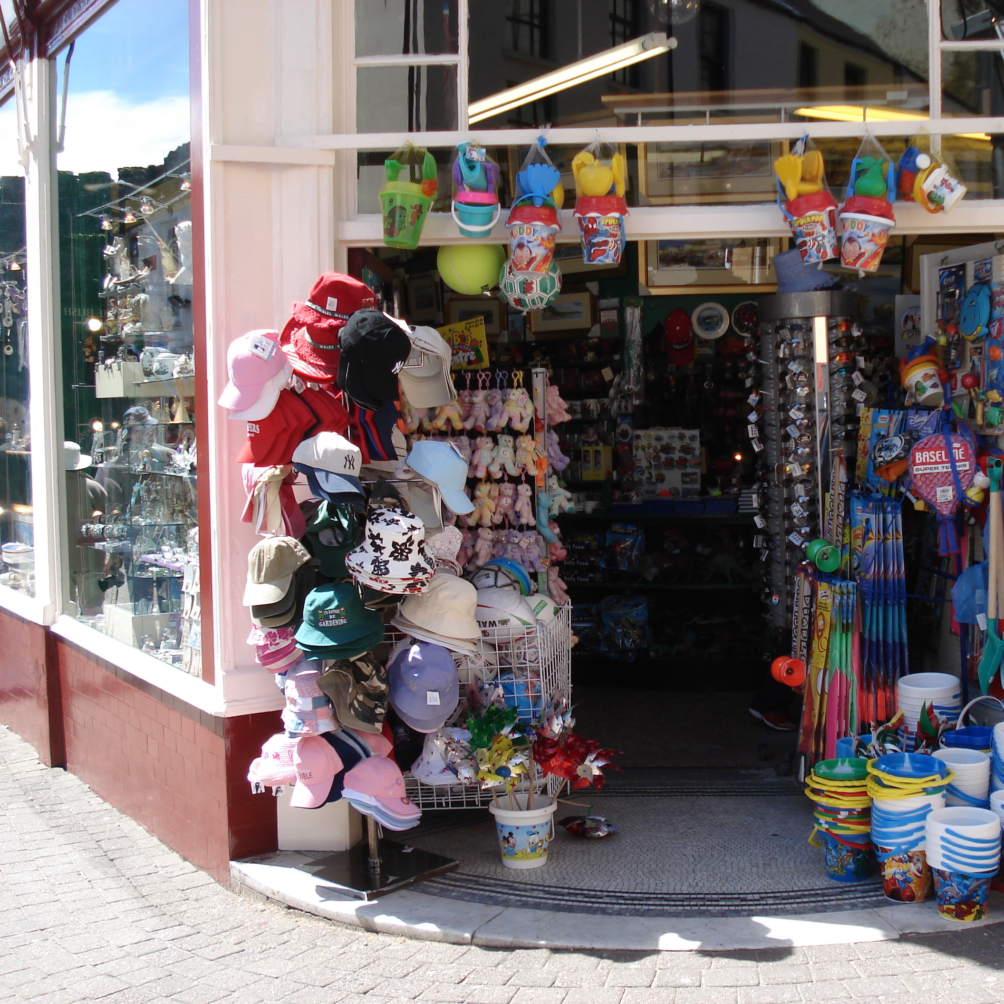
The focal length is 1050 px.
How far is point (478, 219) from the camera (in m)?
4.61
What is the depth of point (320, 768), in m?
4.09
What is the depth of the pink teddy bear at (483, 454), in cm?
507.4
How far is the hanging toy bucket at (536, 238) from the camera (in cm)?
454.3
